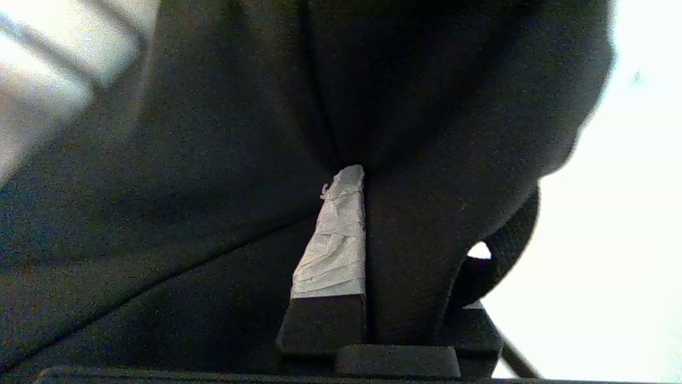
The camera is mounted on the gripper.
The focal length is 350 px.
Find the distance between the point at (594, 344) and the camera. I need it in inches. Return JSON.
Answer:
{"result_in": 18}
